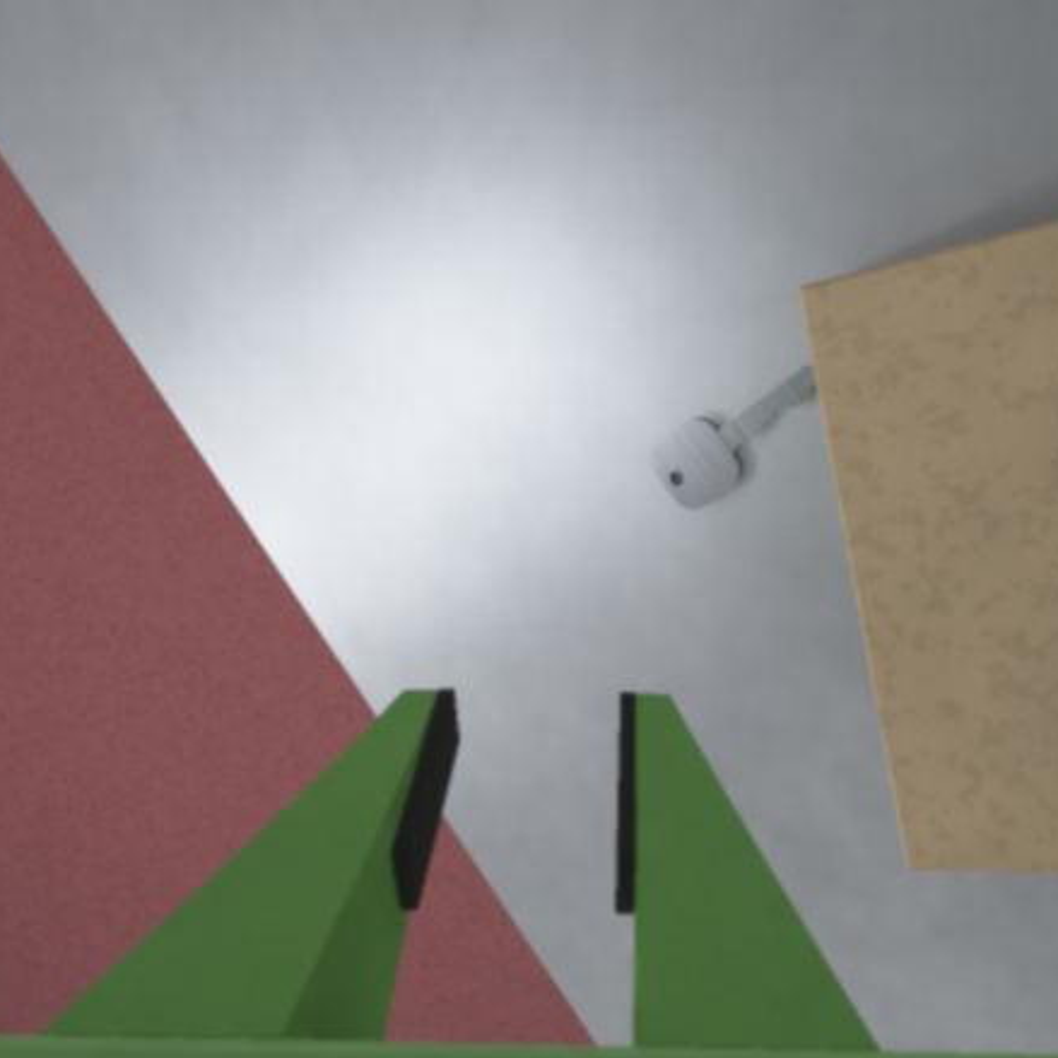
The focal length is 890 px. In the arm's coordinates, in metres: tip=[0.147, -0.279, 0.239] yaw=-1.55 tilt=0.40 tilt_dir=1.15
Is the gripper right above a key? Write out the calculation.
Key: at (716, 447)
Where the gripper would land: (787, 455)
Gap right in the picture ≈ -0.018 m
Gap up in the picture ≈ 0.001 m
Picture right, in the arm's axes = (cos(yaw), sin(yaw)) = (cos(-1.55), sin(-1.55)) = (0.021, -1.000)
Picture up, in the arm's axes = (-sin(yaw), cos(yaw)) = (1.000, 0.021)
Move = gap right × picture right + gap up × picture up = -0.018 × (0.021, -1.000) + 0.001 × (1.000, 0.021) = (0.001, 0.018) m
Goal = tip + move = (0.147, -0.279) + (0.001, 0.018) = (0.148, -0.261) m
Distance to move = √(0.001² + 0.018²) = 0.018 m
Lined up (within 0.02 m)? 0.018 < 0.02, so yes
